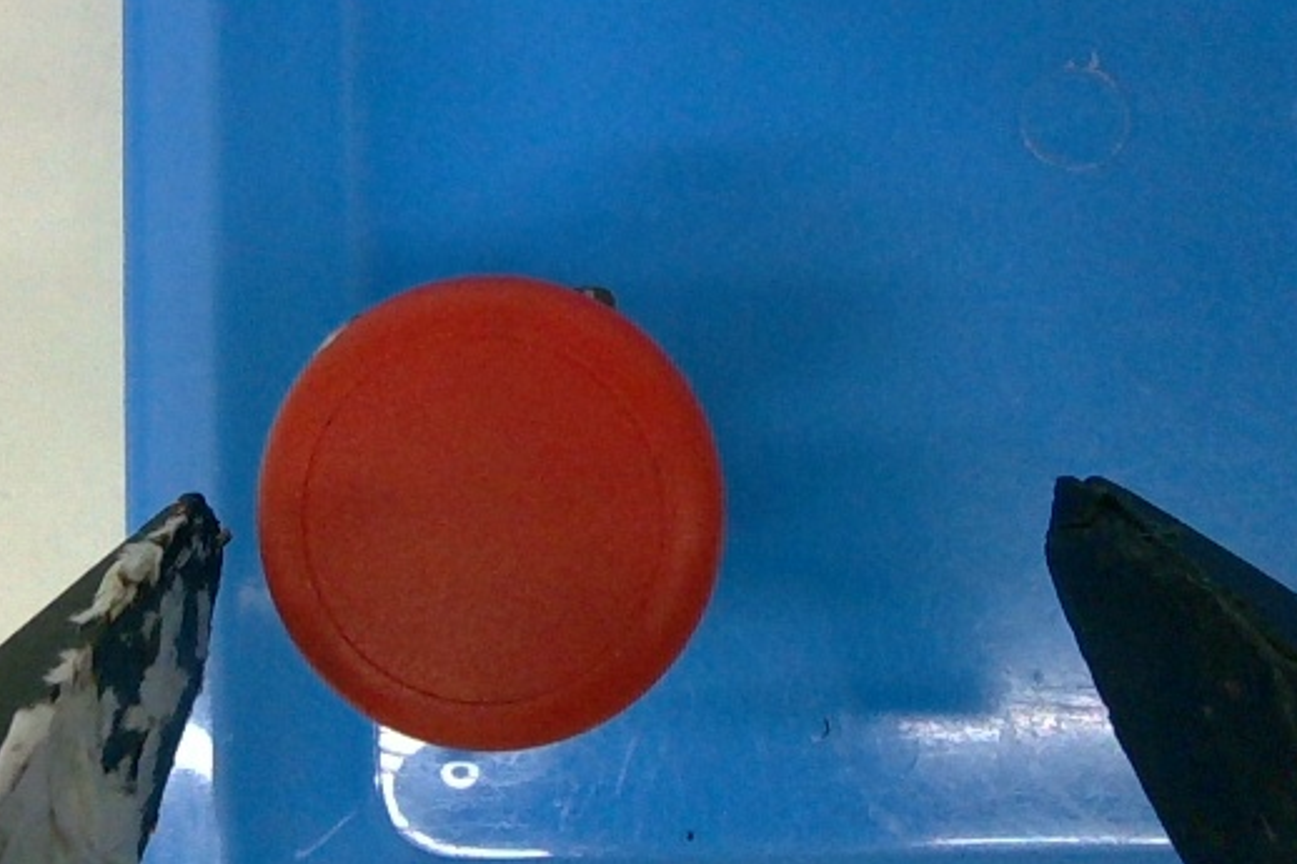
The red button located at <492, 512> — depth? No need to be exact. It's about 8 centimeters away.
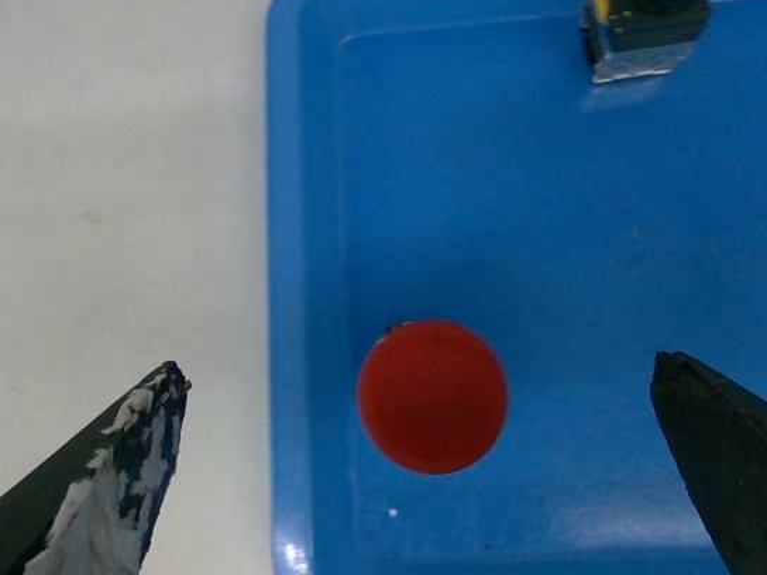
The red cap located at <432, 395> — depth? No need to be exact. It's about 14 centimeters away.
